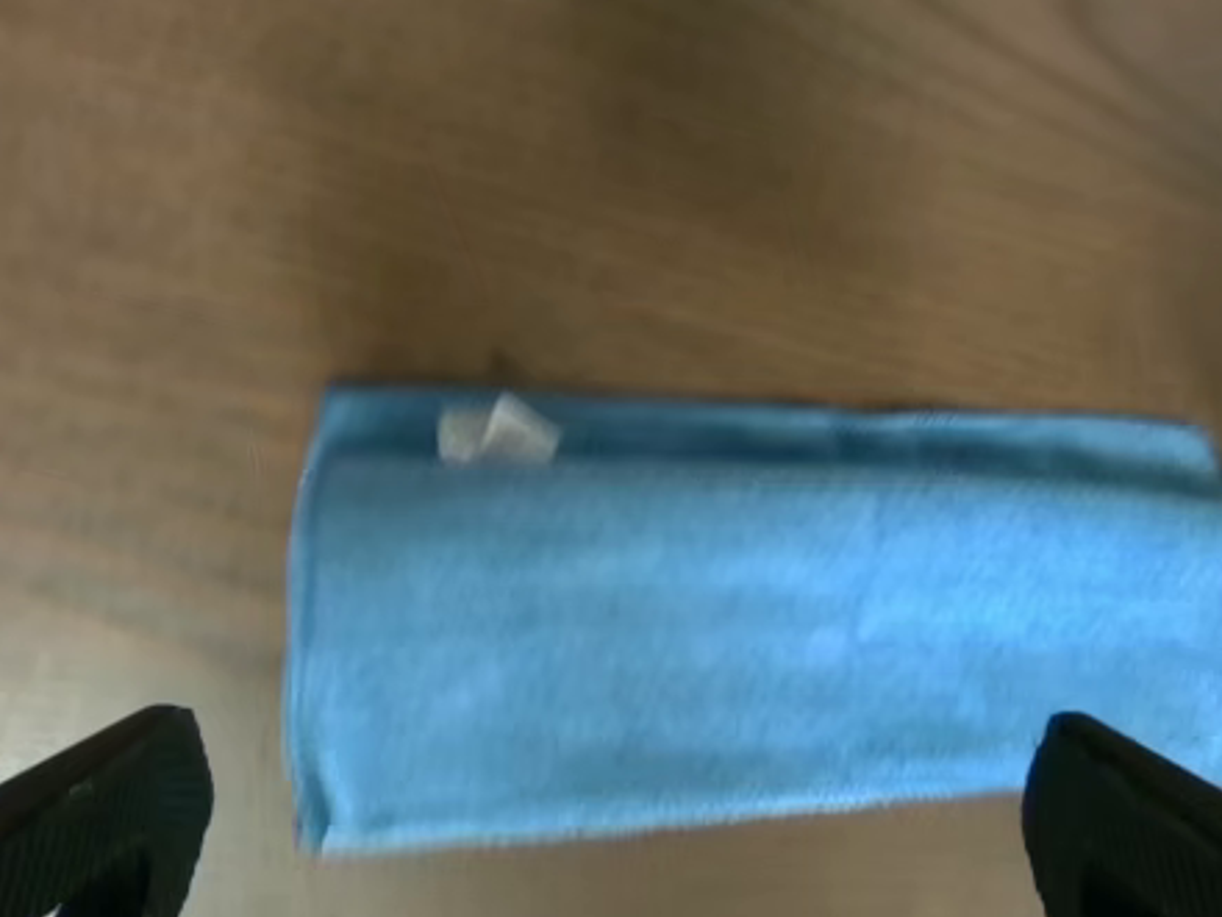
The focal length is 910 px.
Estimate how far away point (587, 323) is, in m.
0.245
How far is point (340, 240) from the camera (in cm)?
22.5
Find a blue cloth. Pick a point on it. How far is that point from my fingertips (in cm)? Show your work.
Where the fingertips would meet: at (602, 756), depth ≈ 9.5 cm
Blue cloth: at (773, 612), depth ≈ 23.5 cm
Forward = object depth − fingertip depth = 23.5 − 9.5 = 14.0 cm
Right of the fingertips ≈ 4.3 cm
Down from the fingertips ≈ 1.2 cm
Straight-line distance = √(forward² + right² + down²) = √(14.0² + 4.3² + 1.2²) = 14.7 cm
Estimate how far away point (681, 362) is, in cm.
25.4
